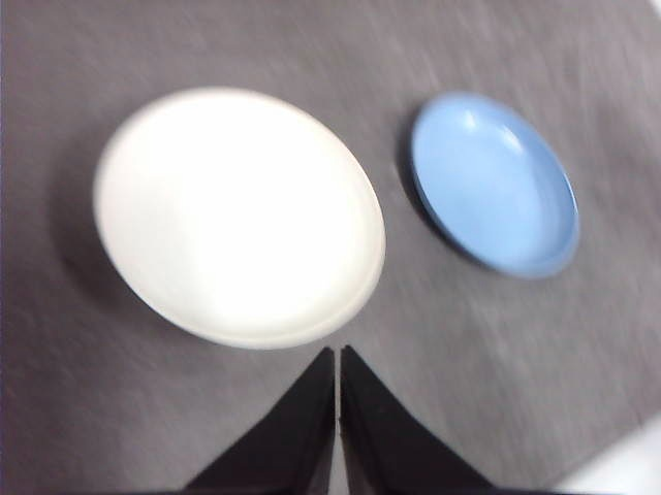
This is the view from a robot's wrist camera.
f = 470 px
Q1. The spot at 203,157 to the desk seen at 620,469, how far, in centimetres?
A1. Approximately 44 cm.

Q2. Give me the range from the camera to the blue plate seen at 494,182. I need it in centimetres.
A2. Maybe 49 cm.

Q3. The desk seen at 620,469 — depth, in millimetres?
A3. 414 mm.

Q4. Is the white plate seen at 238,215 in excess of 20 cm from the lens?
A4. Yes

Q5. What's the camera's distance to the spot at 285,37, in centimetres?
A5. Close to 45 cm.

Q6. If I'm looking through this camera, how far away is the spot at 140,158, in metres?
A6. About 0.32 m.

